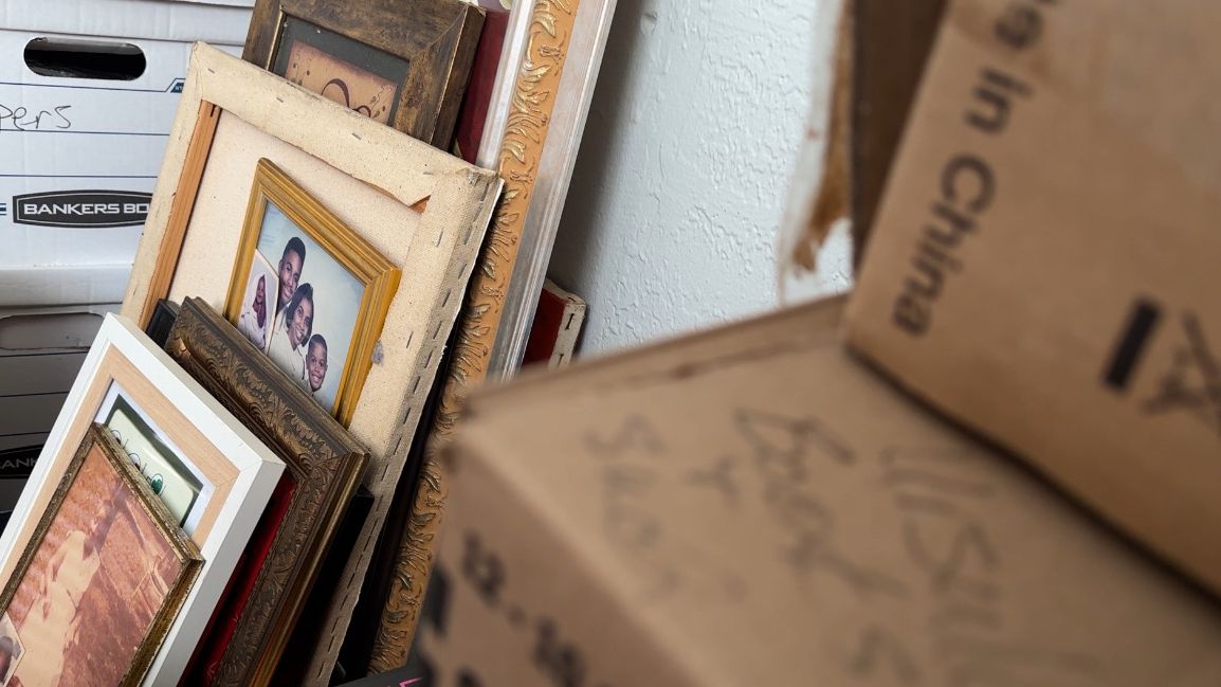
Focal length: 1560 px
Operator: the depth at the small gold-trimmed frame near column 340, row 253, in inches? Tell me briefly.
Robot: Measured from the camera, the small gold-trimmed frame near column 340, row 253 is 44.3 inches away.
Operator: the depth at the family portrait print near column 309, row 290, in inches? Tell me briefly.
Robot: Measured from the camera, the family portrait print near column 309, row 290 is 45.7 inches away.
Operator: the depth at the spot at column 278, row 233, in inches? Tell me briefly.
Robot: Measured from the camera, the spot at column 278, row 233 is 46.9 inches away.
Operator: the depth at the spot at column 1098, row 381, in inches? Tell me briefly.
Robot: Measured from the camera, the spot at column 1098, row 381 is 24.0 inches away.
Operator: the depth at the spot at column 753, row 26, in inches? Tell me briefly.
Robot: Measured from the camera, the spot at column 753, row 26 is 40.7 inches away.
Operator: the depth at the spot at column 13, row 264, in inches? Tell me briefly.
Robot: Measured from the camera, the spot at column 13, row 264 is 57.5 inches away.
